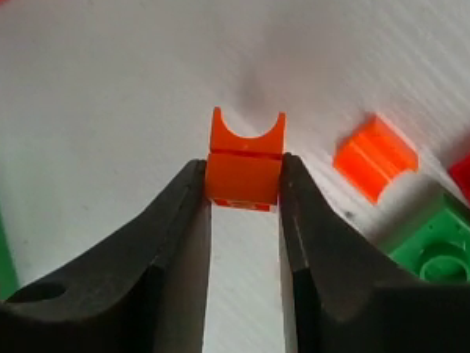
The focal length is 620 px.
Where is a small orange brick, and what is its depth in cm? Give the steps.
Pixel: (245, 156)
Opposite edges: (209, 155), (280, 163)
Size in the image = sqrt((280 - 209)**2 + (163 - 155)**2) = 71 px
Actual size ~ 1.6 cm
Distance = focal length * actual size / size in the image = 620 * 1.6 / 71 = 14.0 cm
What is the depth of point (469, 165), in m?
0.153
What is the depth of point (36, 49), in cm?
17.9
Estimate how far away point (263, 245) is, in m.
0.184
